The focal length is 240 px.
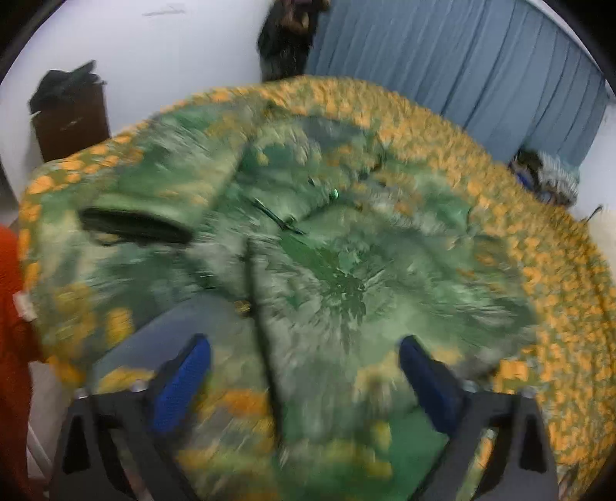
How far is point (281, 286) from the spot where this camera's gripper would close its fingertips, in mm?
31

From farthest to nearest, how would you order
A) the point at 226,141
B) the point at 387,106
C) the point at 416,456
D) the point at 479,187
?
the point at 387,106 → the point at 479,187 → the point at 226,141 → the point at 416,456

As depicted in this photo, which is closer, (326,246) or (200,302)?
(200,302)

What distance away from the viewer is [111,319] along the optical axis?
0.107 m

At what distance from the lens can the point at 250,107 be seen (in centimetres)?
32.6

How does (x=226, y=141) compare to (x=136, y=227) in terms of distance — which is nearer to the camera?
(x=136, y=227)

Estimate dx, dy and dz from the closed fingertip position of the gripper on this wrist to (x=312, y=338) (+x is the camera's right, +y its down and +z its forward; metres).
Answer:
(0.004, 0.003, -0.002)

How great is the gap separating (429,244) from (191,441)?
0.262m

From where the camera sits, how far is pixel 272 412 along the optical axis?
114mm

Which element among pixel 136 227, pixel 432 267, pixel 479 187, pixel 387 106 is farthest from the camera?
pixel 387 106

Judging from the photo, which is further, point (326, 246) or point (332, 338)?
point (326, 246)

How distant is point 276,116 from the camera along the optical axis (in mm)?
380

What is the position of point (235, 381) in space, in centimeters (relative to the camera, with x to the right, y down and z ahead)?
(-3.8, 6.4, 11.8)

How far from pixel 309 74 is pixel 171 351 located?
2703mm

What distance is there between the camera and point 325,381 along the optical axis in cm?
11.4

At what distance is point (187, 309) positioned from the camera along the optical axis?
0.135 meters

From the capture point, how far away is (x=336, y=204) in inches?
10.53

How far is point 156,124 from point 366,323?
0.335 metres

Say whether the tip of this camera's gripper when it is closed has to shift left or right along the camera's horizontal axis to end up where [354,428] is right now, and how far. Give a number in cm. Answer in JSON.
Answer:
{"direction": "right", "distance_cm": 2.7}

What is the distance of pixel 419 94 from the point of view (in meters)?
1.514

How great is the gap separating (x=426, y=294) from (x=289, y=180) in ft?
0.669

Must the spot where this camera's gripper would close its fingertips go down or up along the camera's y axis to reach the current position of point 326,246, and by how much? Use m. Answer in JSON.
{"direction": "up", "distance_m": 0.052}

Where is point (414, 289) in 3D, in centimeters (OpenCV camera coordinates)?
(8.7, 1.8, 17.2)

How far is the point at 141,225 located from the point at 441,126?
4.718 feet

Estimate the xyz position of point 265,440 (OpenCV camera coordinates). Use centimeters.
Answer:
(-2.0, 9.5, 10.3)

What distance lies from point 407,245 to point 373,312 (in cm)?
10.4

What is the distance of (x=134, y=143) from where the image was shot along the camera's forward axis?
20.8 centimetres
